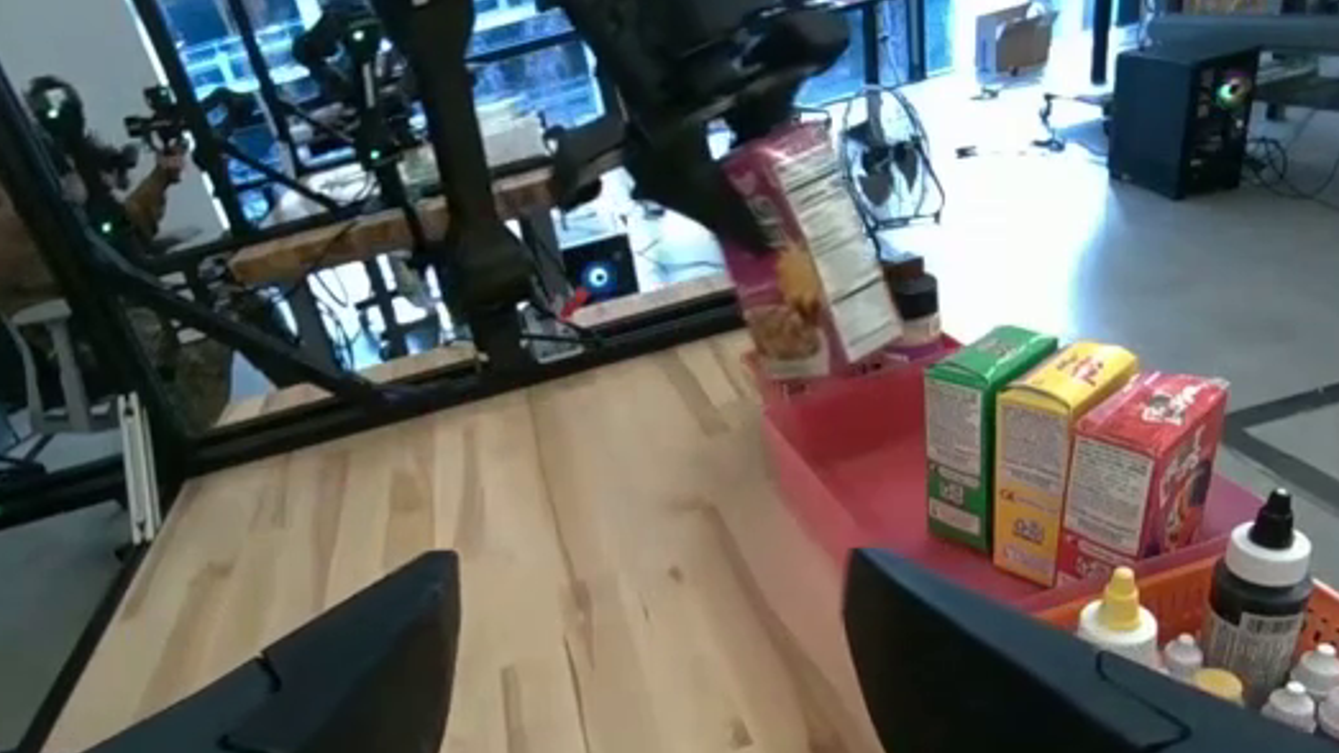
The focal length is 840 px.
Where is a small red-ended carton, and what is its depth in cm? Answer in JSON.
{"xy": [1150, 434], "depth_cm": 39.0}
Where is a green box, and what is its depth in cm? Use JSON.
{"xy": [992, 362], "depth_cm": 47.4}
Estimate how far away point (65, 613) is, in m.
2.295
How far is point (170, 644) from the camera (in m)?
0.632
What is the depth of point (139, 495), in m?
0.799
